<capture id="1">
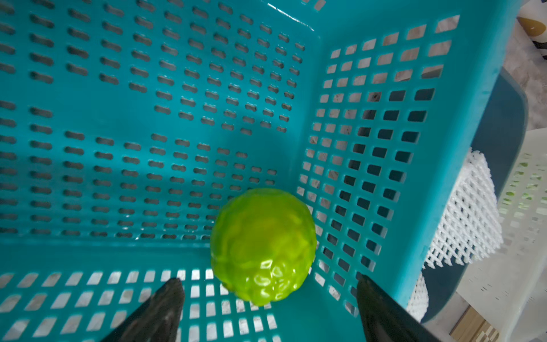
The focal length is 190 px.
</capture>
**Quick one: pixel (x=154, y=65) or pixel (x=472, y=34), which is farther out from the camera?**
pixel (x=154, y=65)

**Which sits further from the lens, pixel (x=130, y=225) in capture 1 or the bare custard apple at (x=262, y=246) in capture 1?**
pixel (x=130, y=225) in capture 1

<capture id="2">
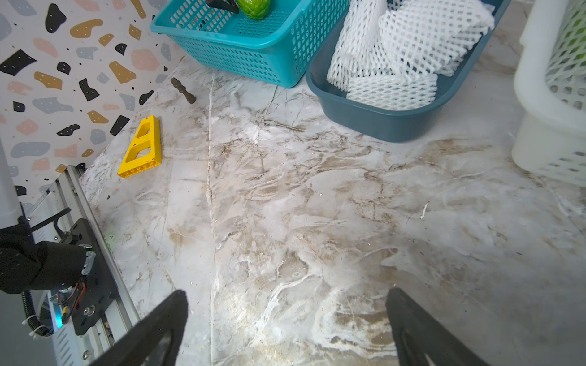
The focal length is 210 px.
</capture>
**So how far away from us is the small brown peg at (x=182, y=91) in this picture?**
41.1 centimetres

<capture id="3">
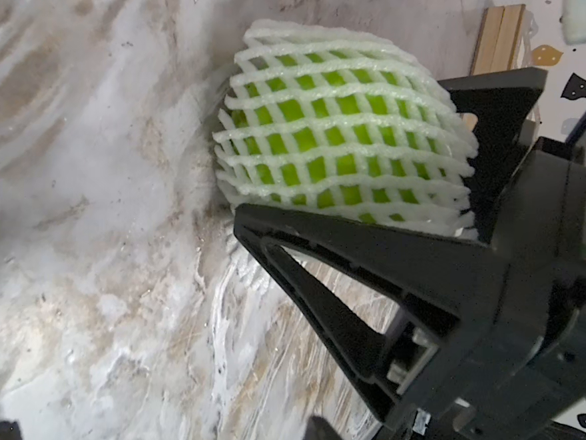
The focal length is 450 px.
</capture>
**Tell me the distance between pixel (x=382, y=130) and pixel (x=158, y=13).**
8.0 centimetres

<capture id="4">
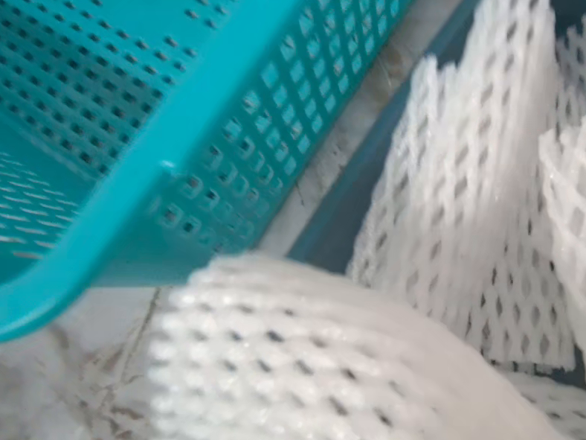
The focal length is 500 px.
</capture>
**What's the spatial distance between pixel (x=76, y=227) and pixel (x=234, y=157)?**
5.8 centimetres

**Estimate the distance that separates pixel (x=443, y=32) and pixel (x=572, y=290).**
8.4 centimetres

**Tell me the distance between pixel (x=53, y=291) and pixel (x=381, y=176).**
8.9 centimetres

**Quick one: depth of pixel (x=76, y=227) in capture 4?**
13.7 centimetres

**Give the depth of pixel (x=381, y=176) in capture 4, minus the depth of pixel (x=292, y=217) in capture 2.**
-10.3 centimetres

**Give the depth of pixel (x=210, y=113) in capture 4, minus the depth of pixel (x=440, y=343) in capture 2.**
6.9 centimetres

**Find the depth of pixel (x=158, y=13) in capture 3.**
13.4 centimetres

